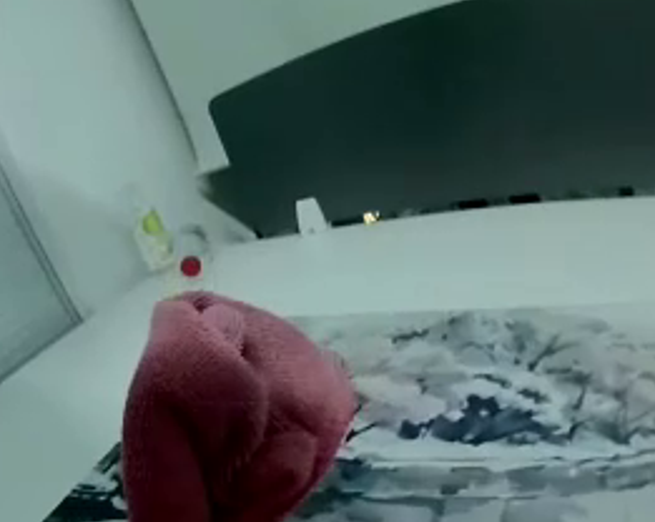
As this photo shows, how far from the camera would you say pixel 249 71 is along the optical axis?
724mm

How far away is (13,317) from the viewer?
46.7cm

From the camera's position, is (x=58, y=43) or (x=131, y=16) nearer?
(x=58, y=43)

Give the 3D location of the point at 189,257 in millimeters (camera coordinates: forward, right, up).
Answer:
(543, -203, 9)

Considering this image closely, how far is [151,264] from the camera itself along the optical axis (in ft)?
2.15

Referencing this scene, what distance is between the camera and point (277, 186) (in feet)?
2.00

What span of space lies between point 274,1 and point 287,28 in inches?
2.22

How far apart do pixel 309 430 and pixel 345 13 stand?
2.349ft

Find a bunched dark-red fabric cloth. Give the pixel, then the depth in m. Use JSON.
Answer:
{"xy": [229, 410], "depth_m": 0.081}

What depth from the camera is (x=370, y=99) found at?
0.51 metres

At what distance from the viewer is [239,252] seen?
0.66 meters

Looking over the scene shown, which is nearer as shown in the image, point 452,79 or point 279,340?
point 279,340

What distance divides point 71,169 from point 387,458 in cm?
68.7

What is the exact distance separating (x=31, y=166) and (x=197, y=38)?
0.43 meters

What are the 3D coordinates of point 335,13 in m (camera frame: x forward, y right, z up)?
(0.638, 0.034, 0.428)

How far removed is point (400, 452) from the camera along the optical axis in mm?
197

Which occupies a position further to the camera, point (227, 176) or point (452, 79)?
point (227, 176)

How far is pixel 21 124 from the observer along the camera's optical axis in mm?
504
